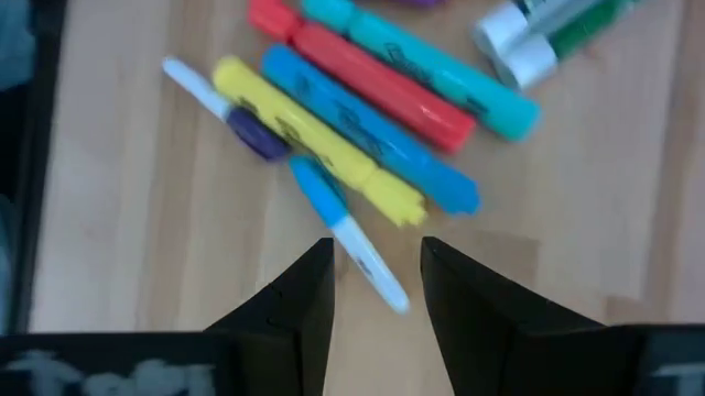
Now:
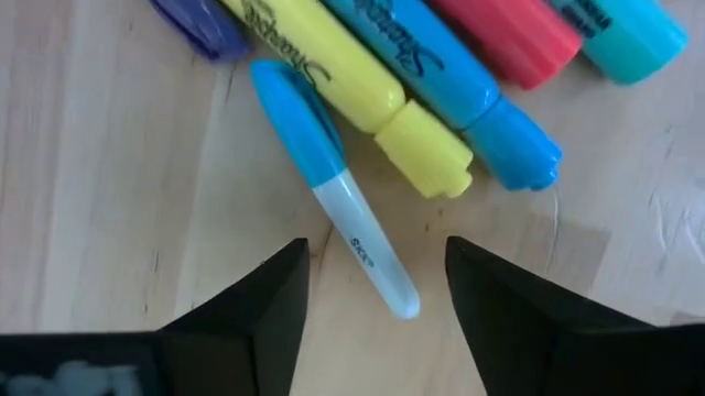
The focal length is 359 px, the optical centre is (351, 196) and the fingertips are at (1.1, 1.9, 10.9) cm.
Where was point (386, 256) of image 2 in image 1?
[381, 269]
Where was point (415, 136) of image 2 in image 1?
[384, 189]
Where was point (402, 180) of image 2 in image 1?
[384, 217]
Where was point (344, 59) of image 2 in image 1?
[338, 151]
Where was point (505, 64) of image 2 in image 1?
[431, 140]
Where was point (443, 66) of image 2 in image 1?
[391, 147]
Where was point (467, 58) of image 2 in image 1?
[407, 140]
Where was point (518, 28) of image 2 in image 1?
[433, 120]
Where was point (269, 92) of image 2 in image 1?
[301, 175]
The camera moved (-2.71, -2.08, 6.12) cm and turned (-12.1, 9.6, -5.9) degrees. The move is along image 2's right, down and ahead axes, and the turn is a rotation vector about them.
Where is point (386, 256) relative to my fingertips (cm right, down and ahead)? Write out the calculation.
Same point in image 1: (381, 269)
Lens distortion: small
With the camera's turn undone = (381, 269) rotated by (12.1, -9.6, 5.9) degrees = (317, 192)
Parallax in x = 317 - 386 = -69 px
Pixels from centre = 317 - 351 = -34 px
Depth = (focal length * move right - pixels from centre * move ahead) / parallax = (359 * (-2.71) - (-34) * 6.12) / (-69) = (-972.89 - (-208.08)) / (-69) = -764.81 / (-69) = 11.1 cm
Right of the camera = (x - centre x) * depth / focal length = (386 - 351) * 11.1 / 359 = 1.1 cm
Down from the camera = (y - centre y) * depth / focal length = (256 - 196) * 11.1 / 359 = 1.9 cm
Offset = (right, down, depth) - fingertips = (1.1, 1.9, 11.1) - (1.1, 1.9, 10.9) = (0.0, 0.0, 0.2) cm
Would the fingertips close on that exact spot? yes
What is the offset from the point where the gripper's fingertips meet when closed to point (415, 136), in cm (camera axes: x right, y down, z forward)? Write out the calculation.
Same point in image 1: (384, 189)
Lens distortion: small
With the camera's turn undone = (384, 189) rotated by (12.1, -9.6, 5.9) degrees = (328, 112)
Parallax in x = 328 - 415 = -87 px
Pixels from centre = 328 - 351 = -23 px
Depth = (focal length * move right - pixels from centre * move ahead) / parallax = (359 * (-2.71) - (-23) * 6.12) / (-87) = (-972.89 - (-140.76)) / (-87) = -832.13 / (-87) = 9.6 cm
Right of the camera = (x - centre x) * depth / focal length = (415 - 351) * 9.6 / 359 = 1.7 cm
Down from the camera = (y - centre y) * depth / focal length = (136 - 196) * 9.6 / 359 = -1.6 cm
Offset = (right, down, depth) - fingertips = (1.7, -1.6, 9.6) - (1.1, 1.9, 10.9) = (0.6, -3.5, -1.3) cm
Would the fingertips close on that exact spot? no
